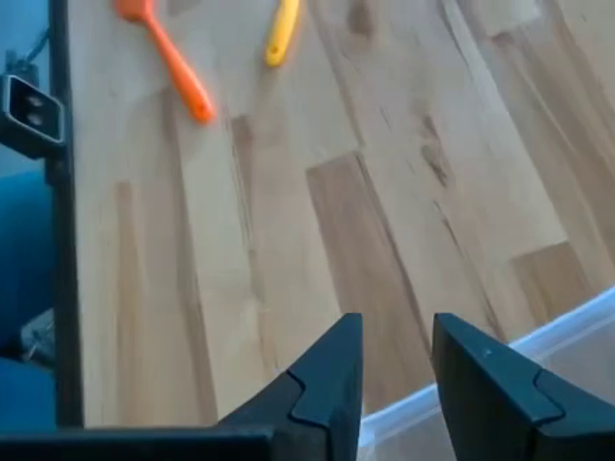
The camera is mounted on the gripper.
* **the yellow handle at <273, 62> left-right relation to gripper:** left
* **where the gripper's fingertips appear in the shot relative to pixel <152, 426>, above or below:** above
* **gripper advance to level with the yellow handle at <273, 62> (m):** 0.256
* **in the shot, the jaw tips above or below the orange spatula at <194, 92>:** below
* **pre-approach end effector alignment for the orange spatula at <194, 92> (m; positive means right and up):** (-0.135, 0.049)
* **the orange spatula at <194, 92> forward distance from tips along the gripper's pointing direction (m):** 0.259
